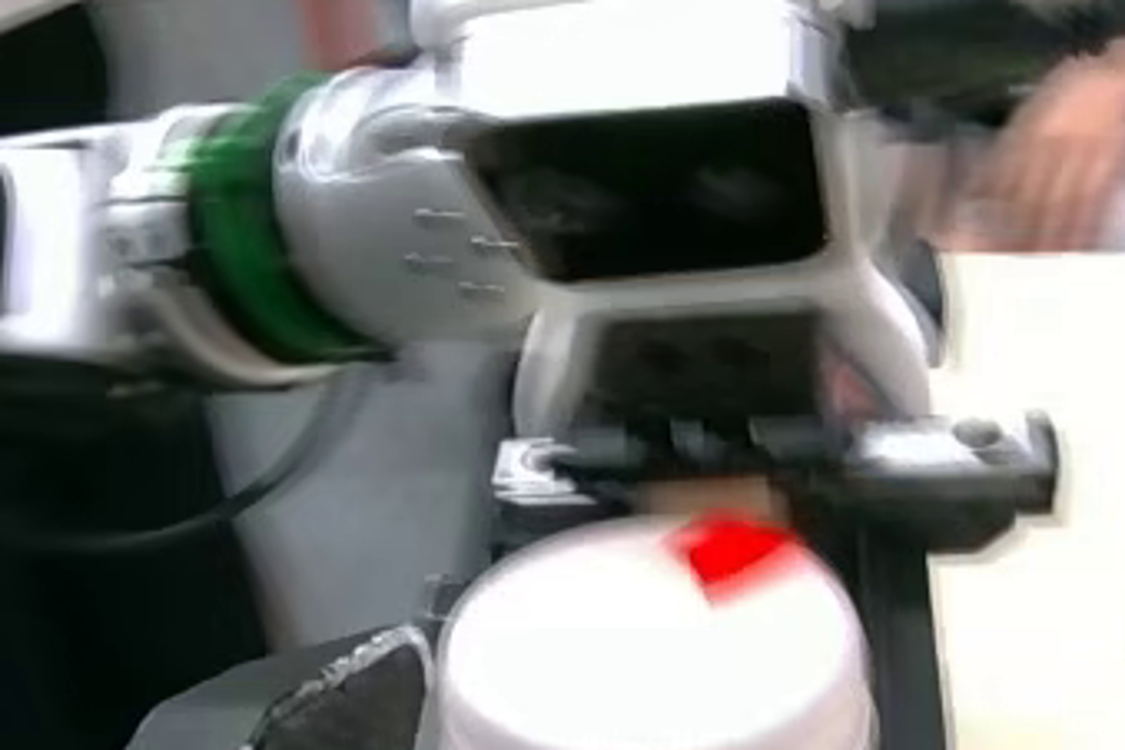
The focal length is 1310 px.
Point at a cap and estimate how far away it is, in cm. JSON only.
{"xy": [658, 721], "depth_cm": 9.7}
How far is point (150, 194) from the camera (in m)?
0.29
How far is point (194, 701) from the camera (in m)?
0.08
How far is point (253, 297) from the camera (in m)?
0.30
